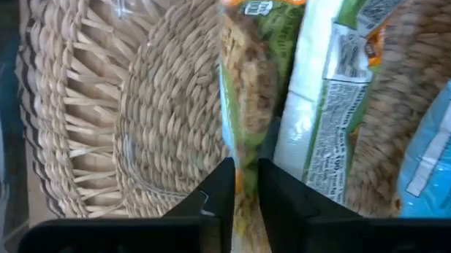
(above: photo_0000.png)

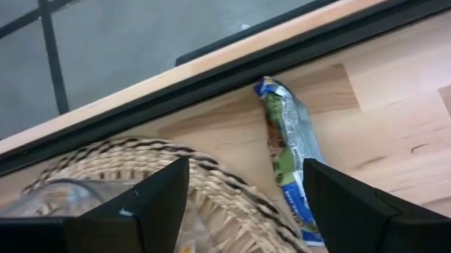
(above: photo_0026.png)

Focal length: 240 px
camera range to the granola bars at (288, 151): 17.4 centimetres
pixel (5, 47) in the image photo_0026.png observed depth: 141.5 centimetres
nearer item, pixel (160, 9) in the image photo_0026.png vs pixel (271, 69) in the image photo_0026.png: Pixel (271, 69) in the image photo_0026.png
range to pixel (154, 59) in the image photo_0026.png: 117.3 centimetres
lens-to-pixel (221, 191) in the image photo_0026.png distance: 20.2 centimetres
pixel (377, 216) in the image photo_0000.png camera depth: 13.6 centimetres
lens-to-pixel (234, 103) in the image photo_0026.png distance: 21.1 centimetres
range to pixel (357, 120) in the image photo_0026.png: 18.8 centimetres
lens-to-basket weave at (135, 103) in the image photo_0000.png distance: 13.8 centimetres
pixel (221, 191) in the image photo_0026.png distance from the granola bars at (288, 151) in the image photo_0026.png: 6.8 centimetres
